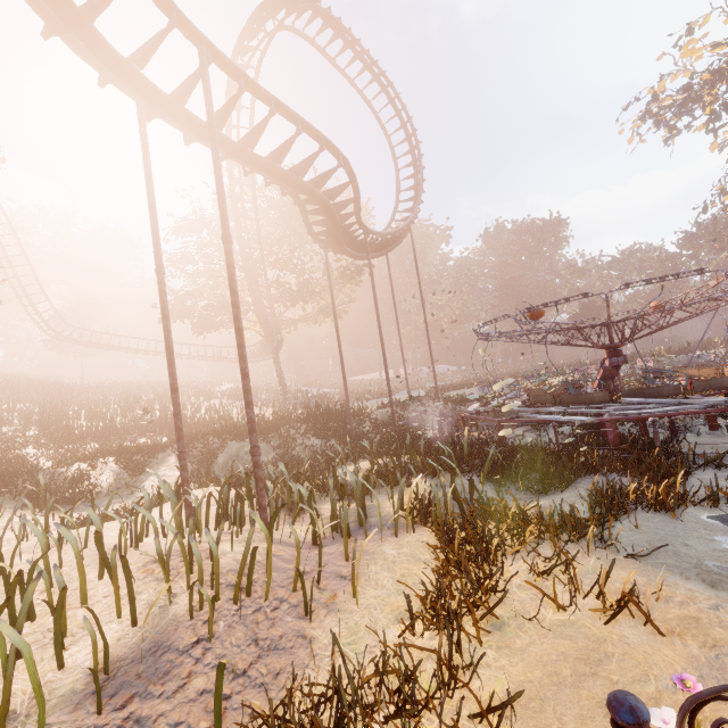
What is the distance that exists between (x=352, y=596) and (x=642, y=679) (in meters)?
3.00

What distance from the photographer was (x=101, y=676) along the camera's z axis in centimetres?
346

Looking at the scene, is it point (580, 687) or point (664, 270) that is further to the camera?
point (664, 270)

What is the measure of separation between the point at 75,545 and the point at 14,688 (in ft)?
4.80

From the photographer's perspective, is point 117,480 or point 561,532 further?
point 117,480

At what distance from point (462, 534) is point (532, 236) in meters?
69.0

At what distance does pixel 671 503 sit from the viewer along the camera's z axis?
5777 mm

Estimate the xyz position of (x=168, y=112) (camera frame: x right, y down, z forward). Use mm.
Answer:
(-3990, -5154, 7445)

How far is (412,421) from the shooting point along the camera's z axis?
20312 millimetres

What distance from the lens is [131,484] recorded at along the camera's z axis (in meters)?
12.5

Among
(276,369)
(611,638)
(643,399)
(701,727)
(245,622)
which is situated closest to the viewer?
(701,727)

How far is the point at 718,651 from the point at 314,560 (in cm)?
458

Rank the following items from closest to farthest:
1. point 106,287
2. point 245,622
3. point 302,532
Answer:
1. point 245,622
2. point 302,532
3. point 106,287

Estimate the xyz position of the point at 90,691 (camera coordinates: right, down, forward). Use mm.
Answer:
(-2485, 2971, 3307)

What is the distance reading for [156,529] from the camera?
506cm

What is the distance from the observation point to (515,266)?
224ft

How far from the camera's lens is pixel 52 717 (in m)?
3.05

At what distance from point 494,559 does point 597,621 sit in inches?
53.9

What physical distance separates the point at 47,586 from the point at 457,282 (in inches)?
3148

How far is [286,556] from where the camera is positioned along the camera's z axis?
18.4 ft

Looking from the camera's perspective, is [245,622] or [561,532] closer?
[245,622]

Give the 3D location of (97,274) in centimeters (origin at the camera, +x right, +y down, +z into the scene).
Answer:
(-5226, -1749, 7131)

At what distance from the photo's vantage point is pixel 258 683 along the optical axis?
349cm
